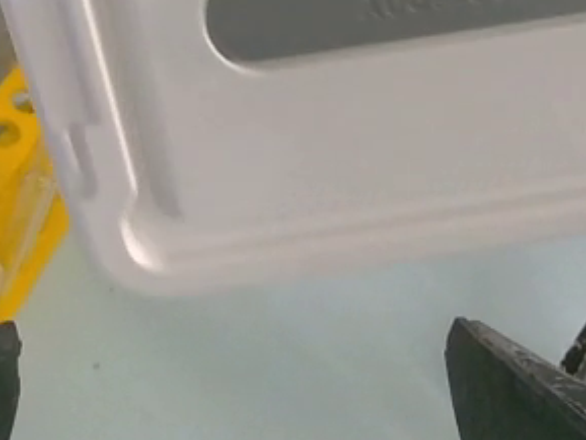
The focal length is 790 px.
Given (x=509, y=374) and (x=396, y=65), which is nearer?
(x=509, y=374)

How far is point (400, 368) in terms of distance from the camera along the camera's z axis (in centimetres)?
62.5

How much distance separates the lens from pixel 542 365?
0.380ft

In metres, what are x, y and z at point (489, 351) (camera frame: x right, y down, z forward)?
(0.030, 0.020, 0.125)

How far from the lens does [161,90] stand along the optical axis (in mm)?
260

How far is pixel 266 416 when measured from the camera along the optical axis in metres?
0.55

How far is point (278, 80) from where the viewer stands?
26.8cm

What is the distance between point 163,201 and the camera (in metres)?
0.28

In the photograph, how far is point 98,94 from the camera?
0.826ft

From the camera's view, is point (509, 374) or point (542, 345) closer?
point (509, 374)

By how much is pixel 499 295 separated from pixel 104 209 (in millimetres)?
510

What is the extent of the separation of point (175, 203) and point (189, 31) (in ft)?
0.21

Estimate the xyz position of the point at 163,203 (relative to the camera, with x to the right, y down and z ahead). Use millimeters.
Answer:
(-47, -6, 281)

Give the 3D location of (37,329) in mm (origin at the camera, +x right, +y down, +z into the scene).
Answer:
(-168, 72, 510)

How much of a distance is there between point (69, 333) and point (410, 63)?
335 millimetres

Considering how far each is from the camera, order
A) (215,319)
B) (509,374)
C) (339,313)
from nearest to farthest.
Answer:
(509,374)
(215,319)
(339,313)

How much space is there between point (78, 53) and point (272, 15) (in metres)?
0.06

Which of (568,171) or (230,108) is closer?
(230,108)

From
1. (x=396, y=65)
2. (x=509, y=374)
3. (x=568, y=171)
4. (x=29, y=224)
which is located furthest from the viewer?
(x=29, y=224)

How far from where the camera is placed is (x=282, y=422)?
554 millimetres

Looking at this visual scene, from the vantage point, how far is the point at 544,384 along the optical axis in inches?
4.20

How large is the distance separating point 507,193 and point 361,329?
0.34 meters

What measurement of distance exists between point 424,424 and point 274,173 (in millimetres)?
381
